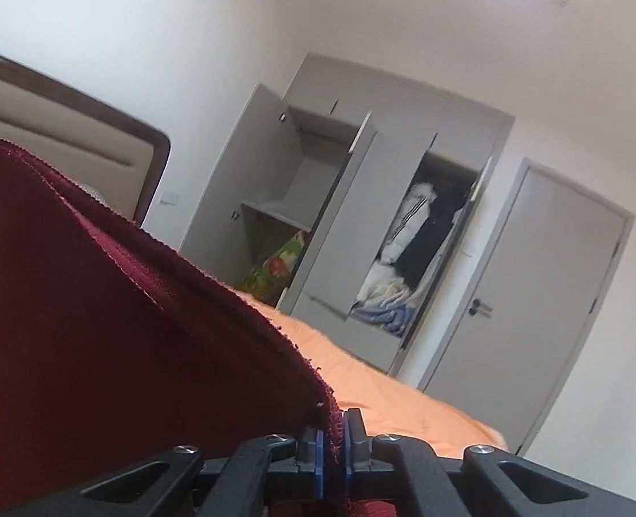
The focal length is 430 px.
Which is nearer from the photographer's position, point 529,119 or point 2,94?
point 2,94

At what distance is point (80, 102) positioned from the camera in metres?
1.713

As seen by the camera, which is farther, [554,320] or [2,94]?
[554,320]

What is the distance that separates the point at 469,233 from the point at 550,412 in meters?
1.325

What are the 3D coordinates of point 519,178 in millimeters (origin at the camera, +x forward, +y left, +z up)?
(2680, -1357, 581)

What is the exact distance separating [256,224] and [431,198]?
146.3cm

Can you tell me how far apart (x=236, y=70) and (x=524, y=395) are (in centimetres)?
291.2

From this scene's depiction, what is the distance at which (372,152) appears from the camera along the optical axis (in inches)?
118.65

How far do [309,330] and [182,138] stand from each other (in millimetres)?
1580

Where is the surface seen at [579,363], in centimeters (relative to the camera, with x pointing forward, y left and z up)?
(236.9, -169.9, -63.5)

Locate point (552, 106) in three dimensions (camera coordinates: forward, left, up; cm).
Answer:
(255.1, -160.0, 111.2)

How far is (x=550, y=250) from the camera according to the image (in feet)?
8.395

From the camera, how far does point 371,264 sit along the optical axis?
293.1cm

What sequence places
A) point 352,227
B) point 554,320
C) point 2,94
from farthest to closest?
point 352,227 > point 554,320 > point 2,94

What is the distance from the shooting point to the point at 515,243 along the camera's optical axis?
104.37 inches

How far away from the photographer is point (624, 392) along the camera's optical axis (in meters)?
2.030

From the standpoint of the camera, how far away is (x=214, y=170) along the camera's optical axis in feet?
9.764

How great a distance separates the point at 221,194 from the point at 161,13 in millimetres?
1446

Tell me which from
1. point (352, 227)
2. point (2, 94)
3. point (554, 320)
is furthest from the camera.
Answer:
point (352, 227)

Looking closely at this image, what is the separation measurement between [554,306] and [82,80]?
3.071m

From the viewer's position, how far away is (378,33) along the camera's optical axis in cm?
287.1

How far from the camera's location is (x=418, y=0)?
2.333 m

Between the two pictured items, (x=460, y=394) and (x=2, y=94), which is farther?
(x=460, y=394)
